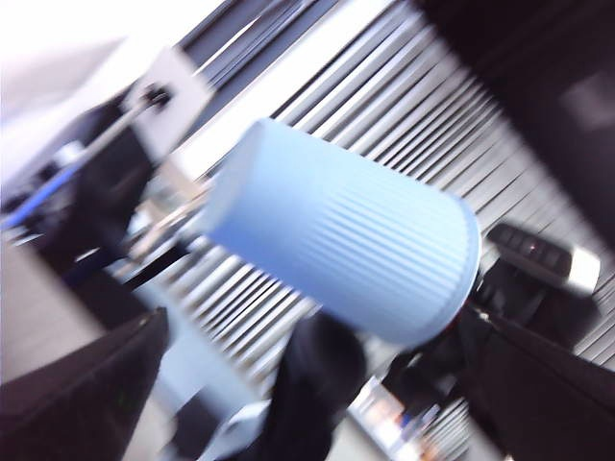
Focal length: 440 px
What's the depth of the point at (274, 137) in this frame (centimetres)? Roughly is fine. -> Roughly 19 centimetres.
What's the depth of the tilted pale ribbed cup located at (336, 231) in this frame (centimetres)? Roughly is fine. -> Roughly 18 centimetres.
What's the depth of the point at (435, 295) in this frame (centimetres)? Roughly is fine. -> Roughly 18 centimetres.
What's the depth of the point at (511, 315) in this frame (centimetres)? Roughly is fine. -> Roughly 32 centimetres.
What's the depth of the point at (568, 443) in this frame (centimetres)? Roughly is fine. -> Roughly 9 centimetres.
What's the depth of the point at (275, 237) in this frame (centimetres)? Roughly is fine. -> Roughly 18 centimetres.
